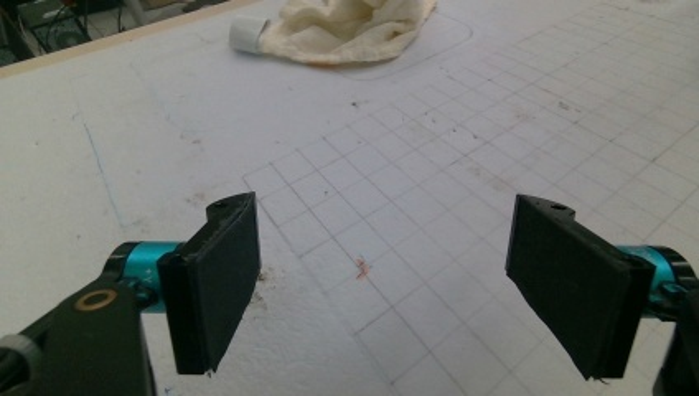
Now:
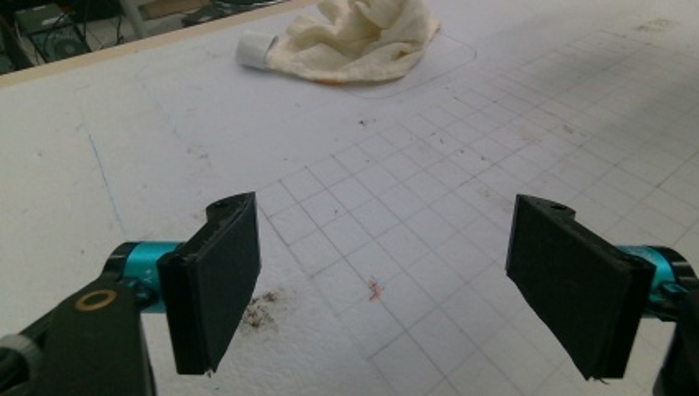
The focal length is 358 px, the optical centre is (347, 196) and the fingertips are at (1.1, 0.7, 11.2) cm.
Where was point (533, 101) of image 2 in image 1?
[528, 78]
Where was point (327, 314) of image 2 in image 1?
[314, 292]
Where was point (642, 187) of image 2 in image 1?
[636, 161]
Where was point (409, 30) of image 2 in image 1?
[402, 9]
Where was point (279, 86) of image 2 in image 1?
[272, 70]
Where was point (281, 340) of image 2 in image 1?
[269, 318]
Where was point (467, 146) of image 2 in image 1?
[460, 125]
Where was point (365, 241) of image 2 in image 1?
[354, 221]
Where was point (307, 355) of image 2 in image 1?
[294, 331]
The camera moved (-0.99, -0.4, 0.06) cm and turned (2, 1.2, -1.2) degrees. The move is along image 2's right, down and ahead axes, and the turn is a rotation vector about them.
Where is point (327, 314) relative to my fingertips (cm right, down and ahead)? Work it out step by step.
In image 1: (314, 292)
Lens distortion: small
Without the rotation = (314, 292) rotated by (-2, -1.2, 1.2) degrees = (304, 305)
Parallax in x = 304 - 327 = -23 px
Pixels from centre = 304 - 347 = -43 px
Depth = (focal length · move right - pixels from centre · move ahead) / parallax = (358 · (-0.99) - (-43) · 0.06) / (-23) = (-354.42 - (-2.58)) / (-23) = -351.84 / (-23) = 15.3 cm
Right of the camera = (x - centre x) · depth / focal length = (327 - 347) · 15.3 / 358 = -0.9 cm
Down from the camera = (y - centre y) · depth / focal length = (314 - 196) · 15.3 / 358 = 5.0 cm
Offset = (right, down, depth) - fingertips = (-0.9, 5.0, 15.3) - (1.1, 0.7, 11.2) = (-2.0, 4.3, 4.1) cm
Between the fingers? no
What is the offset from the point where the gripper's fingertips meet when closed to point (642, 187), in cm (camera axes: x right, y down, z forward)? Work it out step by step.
In image 1: (636, 161)
Lens distortion: small
Without the rotation = (636, 161) rotated by (-2, -1.2, 1.2) degrees = (624, 180)
Parallax in x = 624 - 642 = -18 px
Pixels from centre = 624 - 347 = 277 px
Depth = (focal length · move right - pixels from centre · move ahead) / parallax = (358 · (-0.99) - 277 · 0.06) / (-18) = (-354.42 - 16.62) / (-18) = -371.04 / (-18) = 20.6 cm
Right of the camera = (x - centre x) · depth / focal length = (642 - 347) · 20.6 / 358 = 17.0 cm
Down from the camera = (y - centre y) · depth / focal length = (187 - 196) · 20.6 / 358 = -0.5 cm
Offset = (right, down, depth) - fingertips = (17.0, -0.5, 20.6) - (1.1, 0.7, 11.2) = (15.9, -1.2, 9.4) cm
Between the fingers? no
